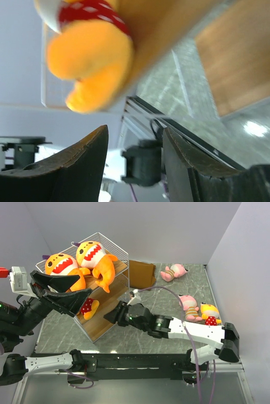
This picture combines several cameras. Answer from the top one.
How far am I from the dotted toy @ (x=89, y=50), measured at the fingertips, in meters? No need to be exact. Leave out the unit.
0.07
